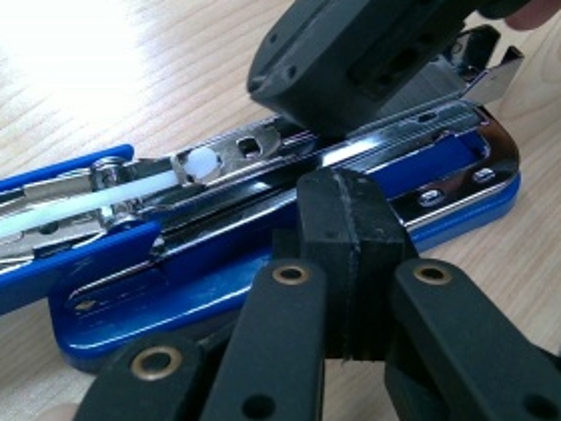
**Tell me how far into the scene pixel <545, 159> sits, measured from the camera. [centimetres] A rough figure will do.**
It's 14 centimetres away.

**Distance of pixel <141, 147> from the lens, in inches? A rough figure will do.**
About 6 inches from the camera.

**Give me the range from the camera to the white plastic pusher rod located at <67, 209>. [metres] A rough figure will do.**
Maybe 0.09 metres.

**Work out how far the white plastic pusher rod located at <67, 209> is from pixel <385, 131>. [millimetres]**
I get 79 millimetres.

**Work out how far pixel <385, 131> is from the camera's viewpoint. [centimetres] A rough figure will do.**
It's about 11 centimetres away.

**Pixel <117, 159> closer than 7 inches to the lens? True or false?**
True

